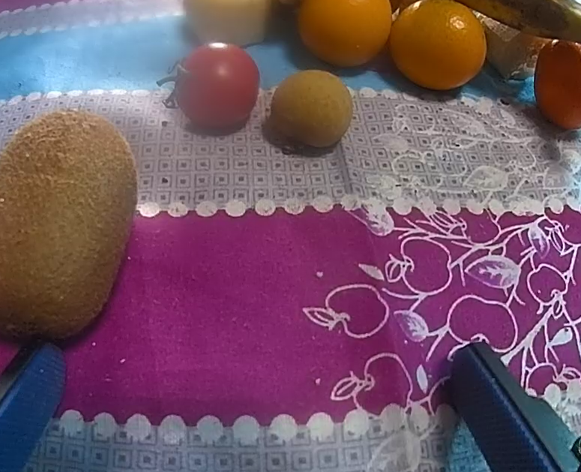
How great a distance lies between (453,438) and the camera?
103 millimetres

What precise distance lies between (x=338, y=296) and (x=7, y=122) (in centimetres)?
14.1

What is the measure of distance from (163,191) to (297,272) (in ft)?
0.164

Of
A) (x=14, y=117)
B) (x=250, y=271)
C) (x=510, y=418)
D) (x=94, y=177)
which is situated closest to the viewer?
(x=510, y=418)

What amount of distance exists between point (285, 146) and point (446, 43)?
74mm

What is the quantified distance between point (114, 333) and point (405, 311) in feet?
0.259

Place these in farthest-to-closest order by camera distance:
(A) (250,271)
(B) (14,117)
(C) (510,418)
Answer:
(B) (14,117) → (A) (250,271) → (C) (510,418)

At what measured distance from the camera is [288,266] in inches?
5.05

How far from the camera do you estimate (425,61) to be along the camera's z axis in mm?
162

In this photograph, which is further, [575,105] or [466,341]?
[575,105]

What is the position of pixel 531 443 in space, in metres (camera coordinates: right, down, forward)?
(0.046, 0.039, 0.071)

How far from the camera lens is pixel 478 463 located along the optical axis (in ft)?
0.327

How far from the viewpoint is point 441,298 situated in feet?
0.414

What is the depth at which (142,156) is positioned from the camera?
0.147 metres

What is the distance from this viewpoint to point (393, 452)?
3.99 inches

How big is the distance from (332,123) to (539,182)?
0.273 feet

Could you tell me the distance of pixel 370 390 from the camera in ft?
0.360

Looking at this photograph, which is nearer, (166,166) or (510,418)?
(510,418)

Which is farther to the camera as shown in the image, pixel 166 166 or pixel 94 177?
pixel 166 166

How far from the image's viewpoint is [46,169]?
99mm

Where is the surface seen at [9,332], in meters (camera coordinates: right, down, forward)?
(-0.069, 0.025, 0.097)

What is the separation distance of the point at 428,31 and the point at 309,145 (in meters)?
0.066

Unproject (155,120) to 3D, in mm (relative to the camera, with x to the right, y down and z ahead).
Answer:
(-48, -41, 156)
